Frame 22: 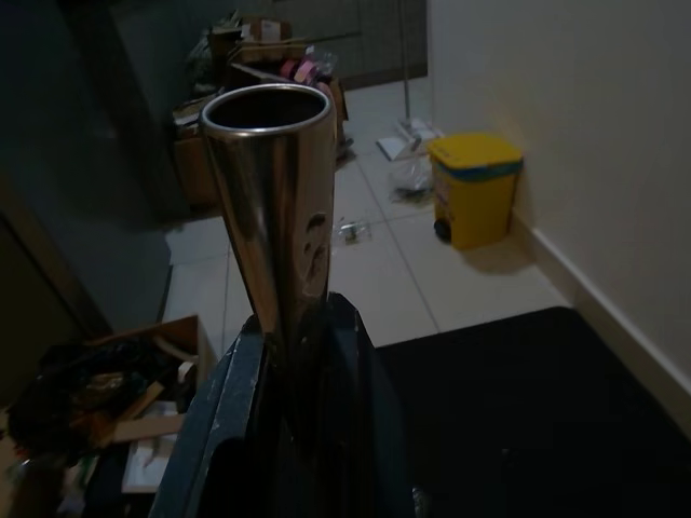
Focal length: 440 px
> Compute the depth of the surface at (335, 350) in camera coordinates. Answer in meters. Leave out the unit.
0.076
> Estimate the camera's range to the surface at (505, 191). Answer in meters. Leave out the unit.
1.200
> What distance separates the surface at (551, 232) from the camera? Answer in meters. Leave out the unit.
1.113
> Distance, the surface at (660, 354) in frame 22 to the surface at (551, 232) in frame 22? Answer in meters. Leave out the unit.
0.388
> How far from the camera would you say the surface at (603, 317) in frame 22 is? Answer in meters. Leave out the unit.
0.954
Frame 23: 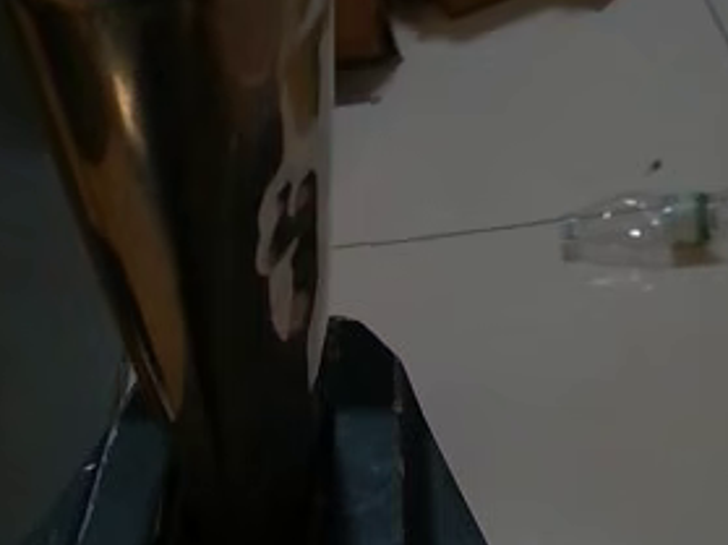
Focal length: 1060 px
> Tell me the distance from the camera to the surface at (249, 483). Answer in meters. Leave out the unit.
0.071
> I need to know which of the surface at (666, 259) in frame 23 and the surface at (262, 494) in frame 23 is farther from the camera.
surface at (666, 259) in frame 23
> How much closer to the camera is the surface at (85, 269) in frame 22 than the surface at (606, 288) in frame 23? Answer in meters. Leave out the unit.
0.154
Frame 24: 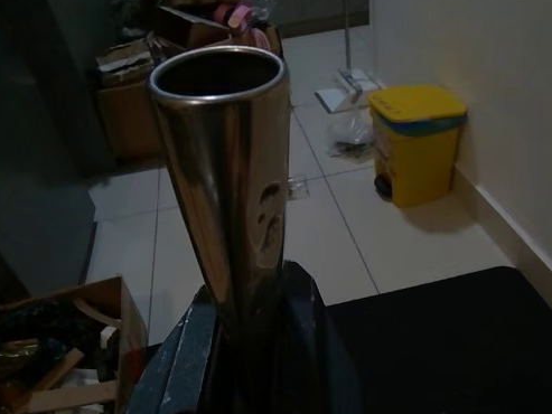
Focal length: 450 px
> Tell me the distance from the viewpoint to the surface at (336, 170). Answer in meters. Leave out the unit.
1.462
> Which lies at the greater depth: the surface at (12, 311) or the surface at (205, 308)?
surface at (12, 311)
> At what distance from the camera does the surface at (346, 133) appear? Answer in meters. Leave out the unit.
1.490
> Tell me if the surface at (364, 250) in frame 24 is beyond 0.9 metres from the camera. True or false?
True
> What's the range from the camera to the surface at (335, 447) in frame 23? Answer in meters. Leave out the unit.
0.075
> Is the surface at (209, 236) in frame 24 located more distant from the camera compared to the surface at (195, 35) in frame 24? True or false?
False
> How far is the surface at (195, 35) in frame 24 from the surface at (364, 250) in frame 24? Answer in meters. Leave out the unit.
0.956
